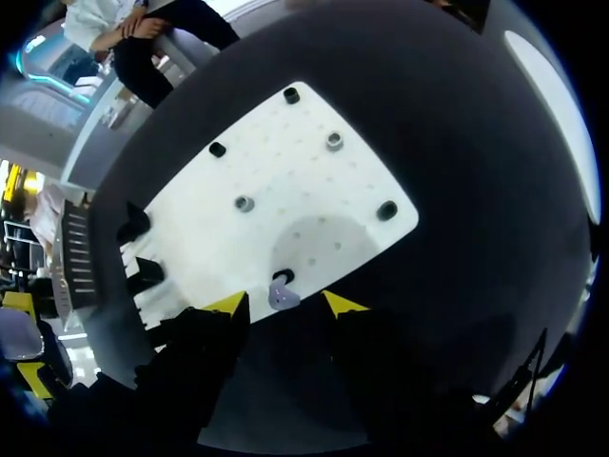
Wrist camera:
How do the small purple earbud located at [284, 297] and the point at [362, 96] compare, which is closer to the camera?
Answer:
the small purple earbud located at [284, 297]
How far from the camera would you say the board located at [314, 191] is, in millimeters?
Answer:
136 millimeters
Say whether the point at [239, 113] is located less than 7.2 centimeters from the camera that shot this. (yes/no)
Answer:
no
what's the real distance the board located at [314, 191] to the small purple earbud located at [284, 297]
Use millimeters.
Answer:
72 millimeters
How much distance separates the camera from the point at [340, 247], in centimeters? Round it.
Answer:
13 centimeters
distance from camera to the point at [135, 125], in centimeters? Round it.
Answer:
161 centimeters
